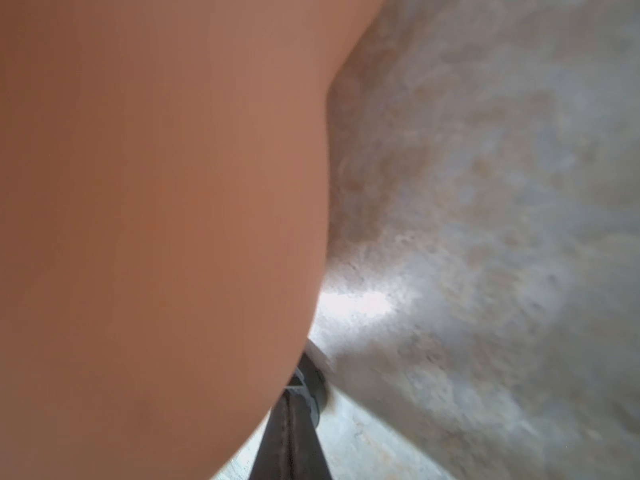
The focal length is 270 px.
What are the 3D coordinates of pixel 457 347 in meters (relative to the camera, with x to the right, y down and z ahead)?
(0.032, 0.024, 0.067)

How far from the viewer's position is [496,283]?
59mm

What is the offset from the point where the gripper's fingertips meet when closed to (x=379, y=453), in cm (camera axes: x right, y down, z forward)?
(3.1, 1.4, 0.2)

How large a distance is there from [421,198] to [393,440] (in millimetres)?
73

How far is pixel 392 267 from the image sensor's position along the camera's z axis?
0.235 ft

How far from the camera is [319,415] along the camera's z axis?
10.1 cm

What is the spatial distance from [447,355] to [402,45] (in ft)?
0.213

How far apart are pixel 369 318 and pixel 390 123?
49 mm

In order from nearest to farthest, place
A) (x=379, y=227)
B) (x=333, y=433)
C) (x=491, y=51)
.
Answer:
(x=491, y=51), (x=379, y=227), (x=333, y=433)

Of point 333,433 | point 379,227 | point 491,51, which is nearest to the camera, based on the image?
point 491,51

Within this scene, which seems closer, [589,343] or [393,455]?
[589,343]

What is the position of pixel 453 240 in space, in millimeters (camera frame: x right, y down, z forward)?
(28, 0, 61)

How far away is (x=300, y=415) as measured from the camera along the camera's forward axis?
0.080m

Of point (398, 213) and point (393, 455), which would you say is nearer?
point (398, 213)

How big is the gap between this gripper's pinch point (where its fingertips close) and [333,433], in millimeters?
28

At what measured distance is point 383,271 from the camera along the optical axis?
0.074m

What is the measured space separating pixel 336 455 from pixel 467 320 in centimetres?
8.6

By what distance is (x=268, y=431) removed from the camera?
7.3 cm

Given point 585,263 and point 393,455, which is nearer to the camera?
point 585,263

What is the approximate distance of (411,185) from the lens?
0.208ft

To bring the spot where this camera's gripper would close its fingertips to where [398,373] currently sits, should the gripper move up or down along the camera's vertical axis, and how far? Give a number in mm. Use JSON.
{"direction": "up", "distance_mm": 19}

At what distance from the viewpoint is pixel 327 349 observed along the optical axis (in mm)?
96

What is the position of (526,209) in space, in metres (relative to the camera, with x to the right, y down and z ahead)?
(0.036, -0.005, 0.053)

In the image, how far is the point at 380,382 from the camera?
0.278 ft

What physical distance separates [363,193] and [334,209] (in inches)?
0.40

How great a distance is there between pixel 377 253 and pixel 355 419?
0.062 metres
